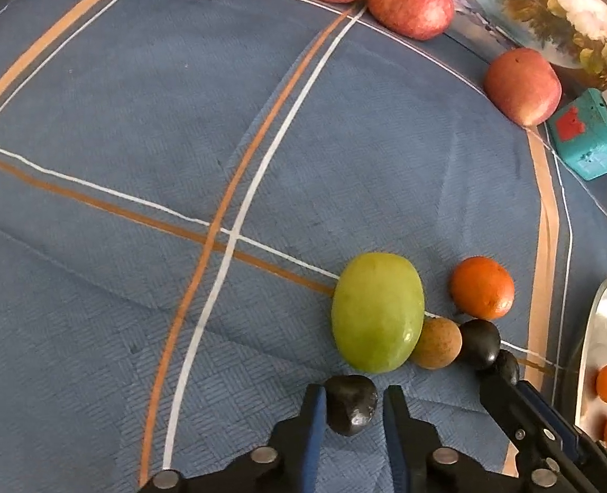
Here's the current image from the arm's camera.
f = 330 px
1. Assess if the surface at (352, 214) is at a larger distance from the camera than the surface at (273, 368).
yes
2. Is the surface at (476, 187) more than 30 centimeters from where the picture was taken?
no
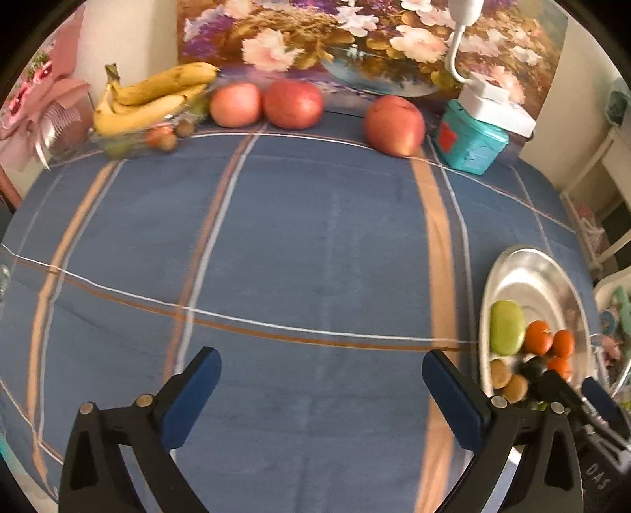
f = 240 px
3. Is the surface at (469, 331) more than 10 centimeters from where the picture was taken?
yes
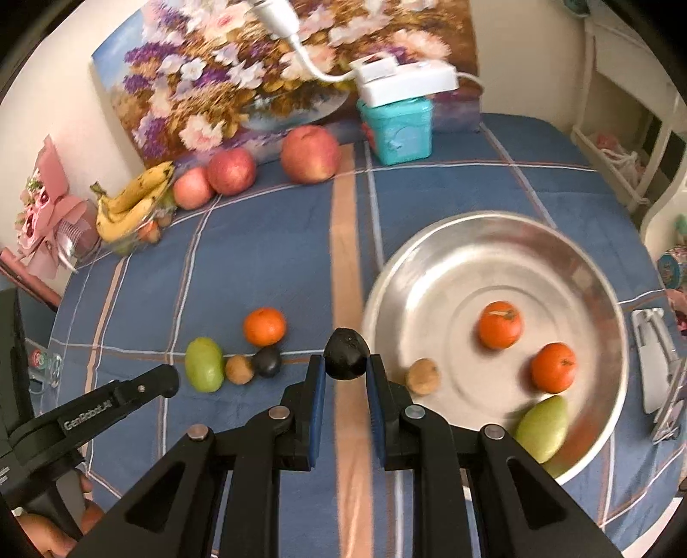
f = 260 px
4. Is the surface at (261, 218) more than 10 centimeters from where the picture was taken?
yes
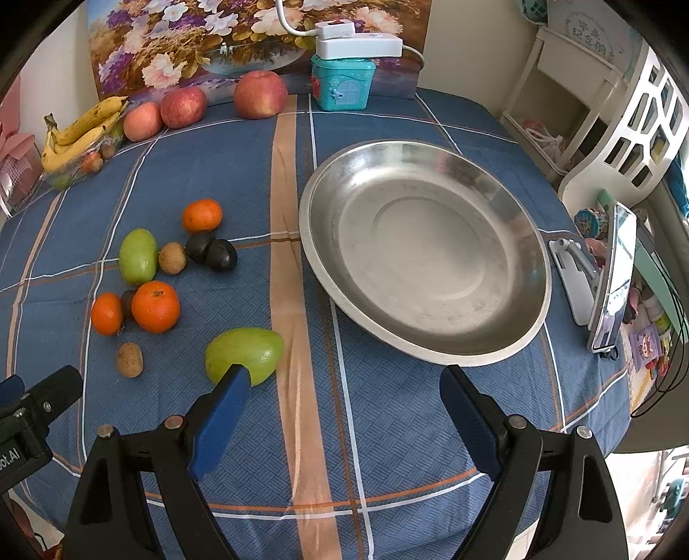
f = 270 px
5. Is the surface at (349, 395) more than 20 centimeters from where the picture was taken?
no
